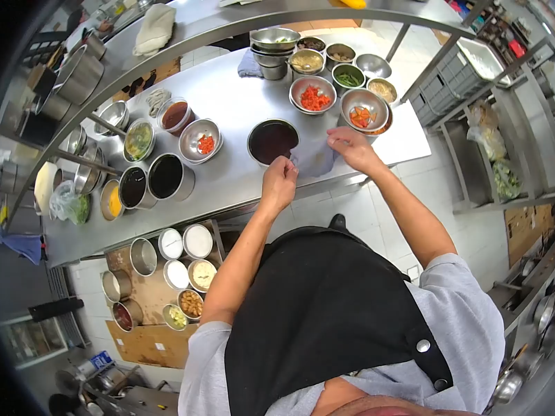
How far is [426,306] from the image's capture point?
19.5 cm

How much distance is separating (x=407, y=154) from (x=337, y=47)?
20.37 inches

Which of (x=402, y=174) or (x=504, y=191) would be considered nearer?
(x=504, y=191)

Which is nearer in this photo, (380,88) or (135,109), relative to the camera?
(380,88)

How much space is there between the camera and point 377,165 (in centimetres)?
40.6

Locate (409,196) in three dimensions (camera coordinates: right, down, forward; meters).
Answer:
(0.273, -0.025, 0.385)

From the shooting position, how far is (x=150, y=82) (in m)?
1.87

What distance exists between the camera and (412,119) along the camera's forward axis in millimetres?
693

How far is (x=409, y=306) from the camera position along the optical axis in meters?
0.20

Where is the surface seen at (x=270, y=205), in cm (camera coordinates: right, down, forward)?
(-1.4, -0.5, 45.1)

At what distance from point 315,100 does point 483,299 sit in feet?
2.44

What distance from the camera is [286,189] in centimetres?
45.0

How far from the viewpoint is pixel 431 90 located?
1.17m

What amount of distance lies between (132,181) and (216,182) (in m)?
0.34

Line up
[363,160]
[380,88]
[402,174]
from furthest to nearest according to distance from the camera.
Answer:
[402,174] → [380,88] → [363,160]

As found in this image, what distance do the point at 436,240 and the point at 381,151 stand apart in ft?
1.49

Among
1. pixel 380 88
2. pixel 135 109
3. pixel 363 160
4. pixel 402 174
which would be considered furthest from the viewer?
pixel 402 174

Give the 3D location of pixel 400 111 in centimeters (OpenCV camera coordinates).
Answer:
(48.9, -39.9, 70.3)

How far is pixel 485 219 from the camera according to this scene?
132.6cm

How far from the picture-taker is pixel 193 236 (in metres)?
0.74

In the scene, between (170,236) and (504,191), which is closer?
(170,236)

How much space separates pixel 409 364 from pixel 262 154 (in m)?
0.76

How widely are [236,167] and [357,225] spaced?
3.642ft
